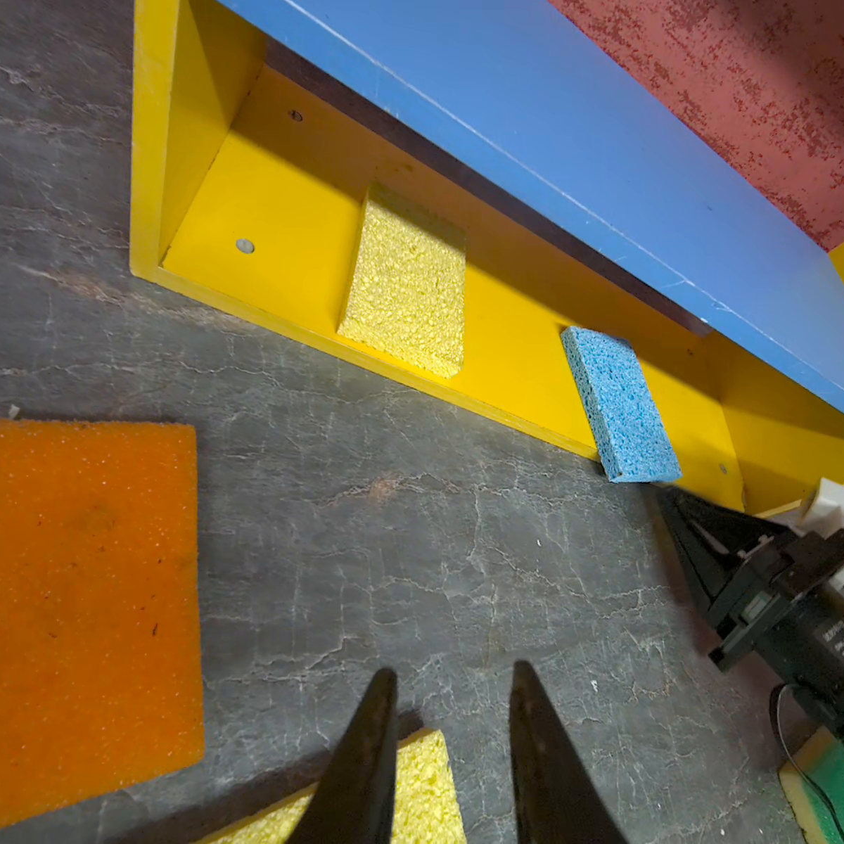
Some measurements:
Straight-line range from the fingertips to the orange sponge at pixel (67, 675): 13.3 cm.
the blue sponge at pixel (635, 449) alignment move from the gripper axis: Right 13.4 cm and down 9.0 cm.
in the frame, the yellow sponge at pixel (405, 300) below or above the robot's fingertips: Above.
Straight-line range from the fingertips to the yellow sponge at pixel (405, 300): 22.7 cm.
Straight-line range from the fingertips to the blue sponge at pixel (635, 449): 29.1 cm.
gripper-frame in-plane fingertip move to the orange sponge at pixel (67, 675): Left 12.0 cm and down 4.5 cm.
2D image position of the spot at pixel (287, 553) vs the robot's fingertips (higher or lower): Higher.
